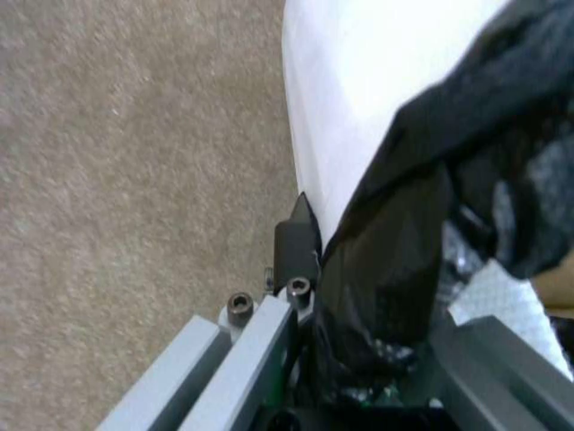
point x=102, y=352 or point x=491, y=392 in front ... point x=491, y=392
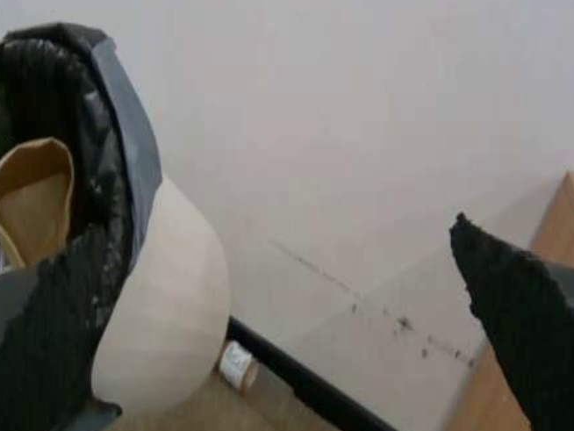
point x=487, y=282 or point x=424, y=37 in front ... point x=487, y=282
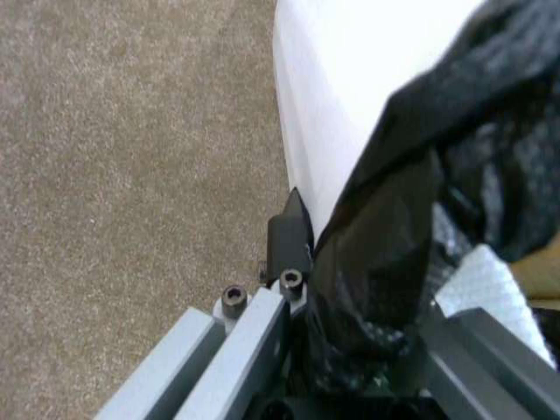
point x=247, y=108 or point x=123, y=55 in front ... point x=123, y=55
